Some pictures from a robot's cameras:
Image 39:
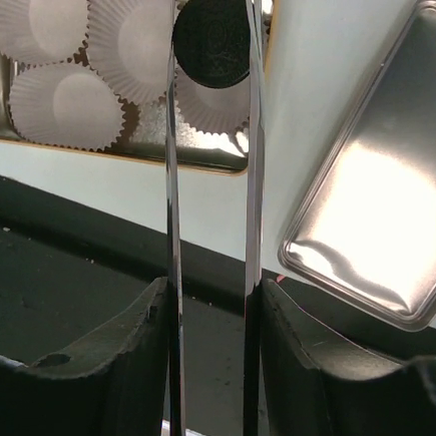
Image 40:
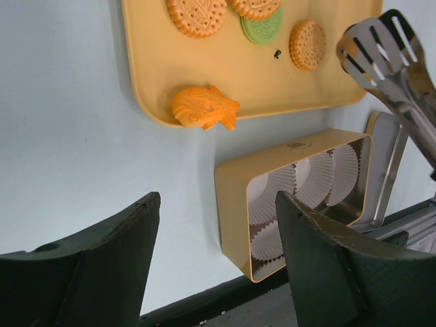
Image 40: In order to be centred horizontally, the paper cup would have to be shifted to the left.
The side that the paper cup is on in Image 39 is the left.
